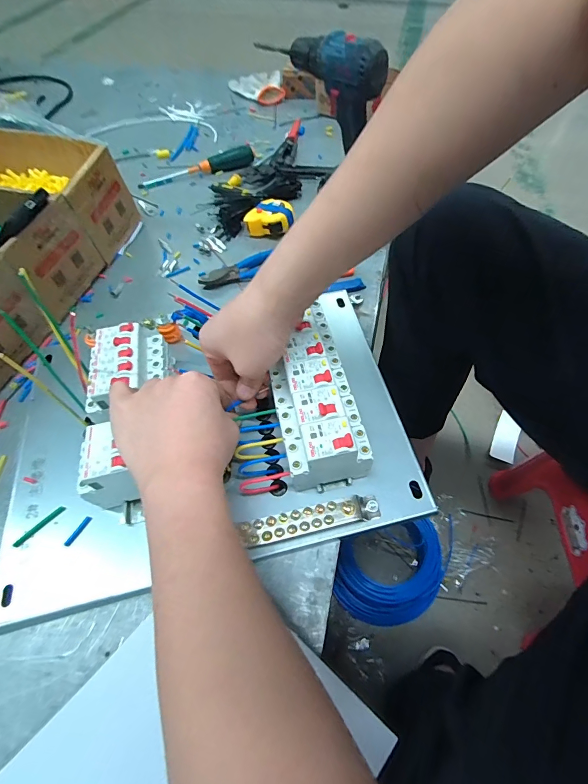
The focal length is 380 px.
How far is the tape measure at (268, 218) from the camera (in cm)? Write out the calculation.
Edge pixels: (243, 218), (294, 218)
Physical size across the view ≈ 8.4 cm
Size in the image = 294 − 243 = 51 px
Distance from the camera = focal length × physical size / size in the image = 380 × 8.4 / 51 = 62.6 cm
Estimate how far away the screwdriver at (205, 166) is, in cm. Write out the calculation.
Edge pixels: (141, 188), (253, 152)
Physical size across the view ≈ 23.0 cm
Size in the image = √((253 − 141)² + (188 − 152)²) = 118 px
Distance from the camera = focal length × physical size / size in the image = 380 × 23.0 / 118 = 74.1 cm
